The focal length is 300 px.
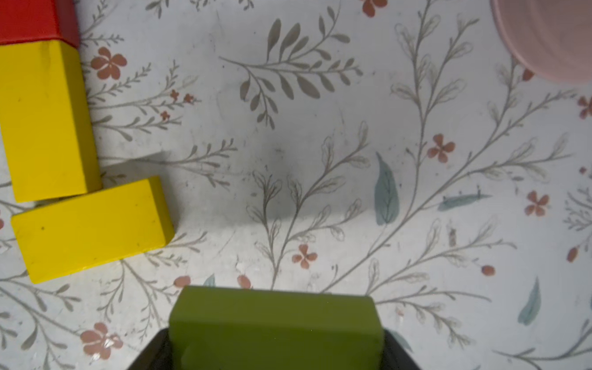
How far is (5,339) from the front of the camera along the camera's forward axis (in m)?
0.139

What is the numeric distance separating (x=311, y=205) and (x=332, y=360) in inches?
3.15

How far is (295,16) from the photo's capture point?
0.465 feet

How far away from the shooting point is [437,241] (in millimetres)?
166

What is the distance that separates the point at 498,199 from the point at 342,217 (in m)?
0.086

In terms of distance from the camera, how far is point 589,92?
169 millimetres

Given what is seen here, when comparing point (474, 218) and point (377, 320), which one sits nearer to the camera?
point (377, 320)

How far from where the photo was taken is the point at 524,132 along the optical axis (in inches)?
6.55

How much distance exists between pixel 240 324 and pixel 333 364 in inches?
1.05

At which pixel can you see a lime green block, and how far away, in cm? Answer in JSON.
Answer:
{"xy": [275, 348], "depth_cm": 8.0}

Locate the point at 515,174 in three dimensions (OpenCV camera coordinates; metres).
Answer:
(0.117, -0.006, 0.168)

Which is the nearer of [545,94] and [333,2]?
[333,2]

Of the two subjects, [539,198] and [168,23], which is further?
[539,198]

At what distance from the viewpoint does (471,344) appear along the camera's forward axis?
0.580ft

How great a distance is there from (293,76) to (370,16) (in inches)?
1.86

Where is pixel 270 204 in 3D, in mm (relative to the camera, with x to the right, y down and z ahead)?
(-14, 9, 150)

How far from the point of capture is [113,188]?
12.4cm

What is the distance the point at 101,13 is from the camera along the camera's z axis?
0.127 metres
